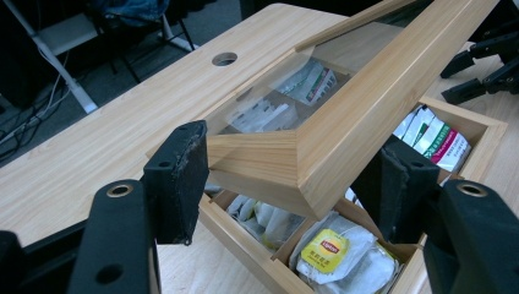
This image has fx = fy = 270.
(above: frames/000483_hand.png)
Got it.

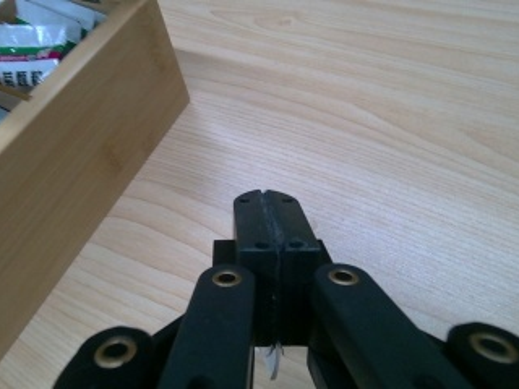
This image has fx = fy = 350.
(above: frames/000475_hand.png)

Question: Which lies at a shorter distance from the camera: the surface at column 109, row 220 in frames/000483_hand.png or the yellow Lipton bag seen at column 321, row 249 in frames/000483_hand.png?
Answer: the surface at column 109, row 220 in frames/000483_hand.png

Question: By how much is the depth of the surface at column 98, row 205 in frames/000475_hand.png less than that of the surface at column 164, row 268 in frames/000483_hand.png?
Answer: 0.079 m

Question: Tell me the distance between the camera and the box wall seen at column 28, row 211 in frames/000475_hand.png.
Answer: about 0.144 m

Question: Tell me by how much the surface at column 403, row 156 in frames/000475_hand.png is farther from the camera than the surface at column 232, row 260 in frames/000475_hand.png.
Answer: about 0.106 m

